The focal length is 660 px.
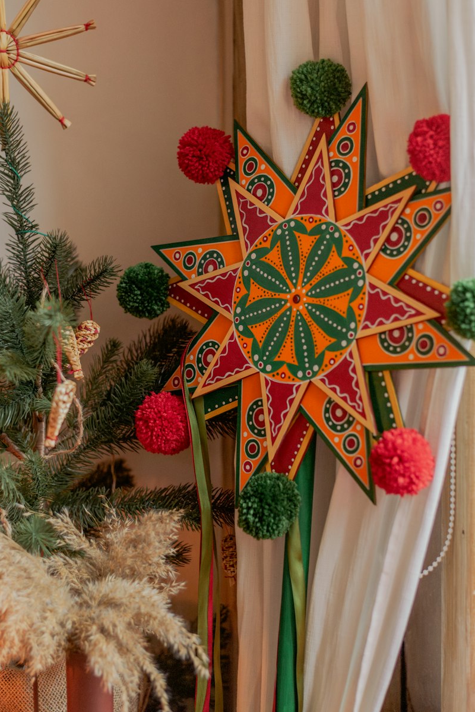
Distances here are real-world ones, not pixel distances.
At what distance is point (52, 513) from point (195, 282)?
39cm

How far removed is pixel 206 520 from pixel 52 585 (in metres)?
0.26

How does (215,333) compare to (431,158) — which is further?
(215,333)

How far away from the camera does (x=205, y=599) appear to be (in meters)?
0.93

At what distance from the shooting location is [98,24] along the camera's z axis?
1218mm

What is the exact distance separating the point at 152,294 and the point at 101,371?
5.7 inches

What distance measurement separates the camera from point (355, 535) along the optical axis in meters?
0.84

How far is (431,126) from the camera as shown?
0.72 meters

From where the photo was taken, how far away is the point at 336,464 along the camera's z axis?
0.92 m

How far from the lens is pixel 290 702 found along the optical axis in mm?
855

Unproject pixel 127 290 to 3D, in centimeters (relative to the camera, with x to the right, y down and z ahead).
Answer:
(-17, -10, 100)

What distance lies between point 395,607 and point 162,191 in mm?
838

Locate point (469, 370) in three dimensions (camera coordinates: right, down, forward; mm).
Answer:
(278, 17, 801)

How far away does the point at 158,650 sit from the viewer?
126 centimetres

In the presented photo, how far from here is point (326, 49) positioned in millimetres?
882

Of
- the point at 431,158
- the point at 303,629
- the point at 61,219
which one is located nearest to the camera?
the point at 431,158

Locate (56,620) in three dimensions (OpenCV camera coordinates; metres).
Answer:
(-0.19, 0.28, 0.70)

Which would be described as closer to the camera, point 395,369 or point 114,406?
point 395,369

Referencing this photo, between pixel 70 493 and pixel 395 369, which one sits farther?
pixel 70 493

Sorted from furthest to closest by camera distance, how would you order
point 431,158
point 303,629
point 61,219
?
point 61,219 → point 303,629 → point 431,158

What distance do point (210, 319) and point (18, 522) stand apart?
39cm

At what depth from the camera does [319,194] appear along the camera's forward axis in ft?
2.81

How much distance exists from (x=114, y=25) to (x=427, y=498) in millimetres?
1011
